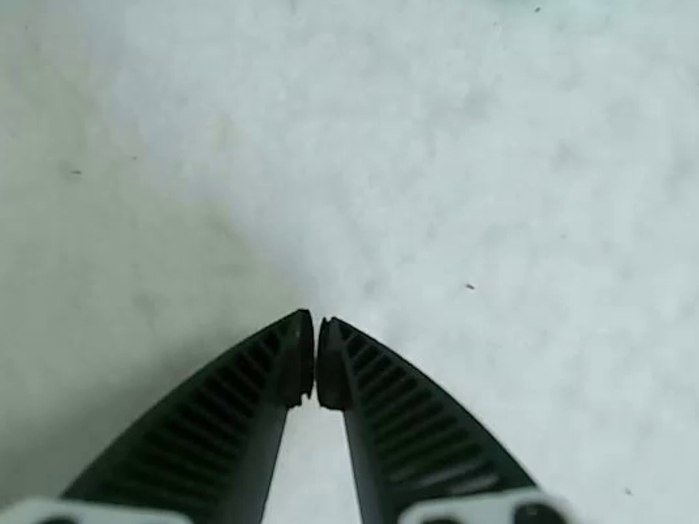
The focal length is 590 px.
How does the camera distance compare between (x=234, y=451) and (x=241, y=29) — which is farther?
(x=241, y=29)

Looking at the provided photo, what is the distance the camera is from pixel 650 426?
19.0 cm

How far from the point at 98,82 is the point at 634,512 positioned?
0.674 ft

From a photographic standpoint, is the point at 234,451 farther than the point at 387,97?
No

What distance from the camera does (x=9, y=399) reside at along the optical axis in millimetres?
154

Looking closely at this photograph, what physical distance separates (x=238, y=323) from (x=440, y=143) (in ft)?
0.264

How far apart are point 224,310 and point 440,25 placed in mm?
105

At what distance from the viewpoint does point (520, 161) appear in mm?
184

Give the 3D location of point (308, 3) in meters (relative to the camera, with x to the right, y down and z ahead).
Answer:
(-0.012, -0.075, 0.171)

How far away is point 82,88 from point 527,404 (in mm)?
157

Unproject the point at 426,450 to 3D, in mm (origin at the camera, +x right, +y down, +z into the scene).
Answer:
(12, 30, 94)

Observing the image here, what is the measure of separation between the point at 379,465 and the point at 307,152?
103mm

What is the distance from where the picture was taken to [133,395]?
0.523 feet

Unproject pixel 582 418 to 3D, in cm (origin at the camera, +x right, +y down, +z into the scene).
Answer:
(7.4, 5.0, 18.7)

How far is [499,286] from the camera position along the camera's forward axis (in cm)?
18.2

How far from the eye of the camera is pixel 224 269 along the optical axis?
0.165 metres

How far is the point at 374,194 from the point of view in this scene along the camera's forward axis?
0.570 feet

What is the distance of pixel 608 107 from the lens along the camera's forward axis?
0.187m

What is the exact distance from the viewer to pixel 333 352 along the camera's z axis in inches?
4.91

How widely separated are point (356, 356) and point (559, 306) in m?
0.092

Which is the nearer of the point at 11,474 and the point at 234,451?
the point at 234,451
